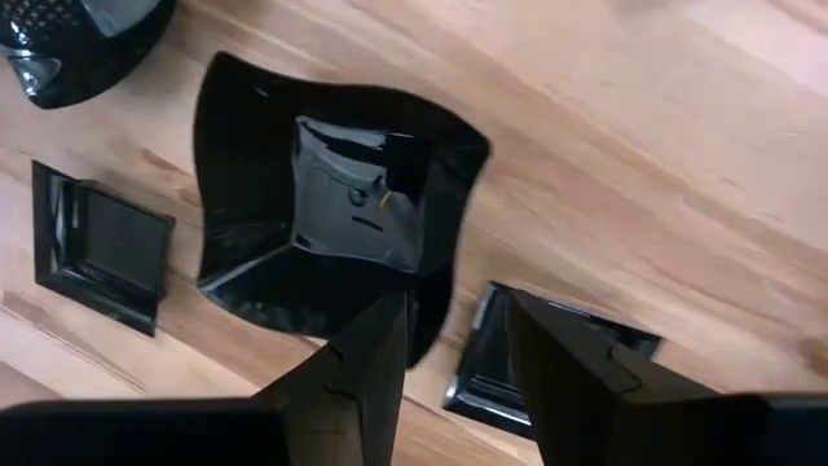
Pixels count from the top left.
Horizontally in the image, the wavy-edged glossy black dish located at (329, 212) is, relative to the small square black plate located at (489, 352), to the left.
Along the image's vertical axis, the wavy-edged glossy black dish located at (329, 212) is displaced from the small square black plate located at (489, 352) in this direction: up.
